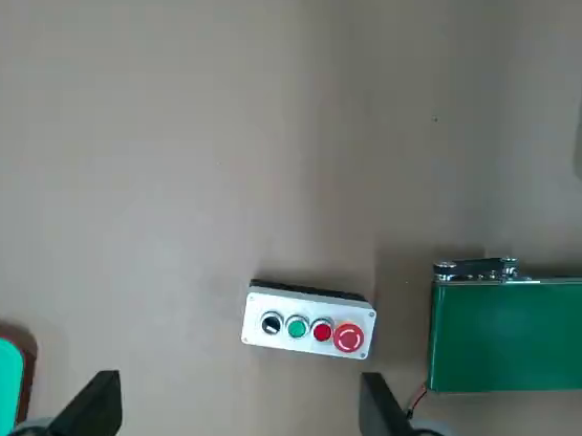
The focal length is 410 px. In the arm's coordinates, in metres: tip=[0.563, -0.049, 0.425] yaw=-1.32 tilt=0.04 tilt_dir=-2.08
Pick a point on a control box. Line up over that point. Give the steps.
Control box: pixel (307, 326)
Spot straight below the gripper: (255, 236)
Gap right in the image ≈ 0.066 m
Gap up in the image ≈ -0.108 m
Image right, in the arm's axes = (cos(yaw), sin(yaw)) = (cos(-1.32), sin(-1.32)) = (0.248, -0.969)
Image up, in the arm's axes = (-sin(yaw), cos(yaw)) = (0.969, 0.248)
Move = gap right · image right + gap up · image up = 0.066 · (0.248, -0.969) + (-0.108) · (0.969, 0.248) = (-0.088, -0.091) m
Goal = tip + move = (0.563, -0.049) + (-0.088, -0.091) = (0.475, -0.140) m
Length of the move = √((-0.088)² + (-0.091)²) = 0.127 m
Lined up to begin with (within 0.02 m)? 0.127 ≥ 0.02, so no
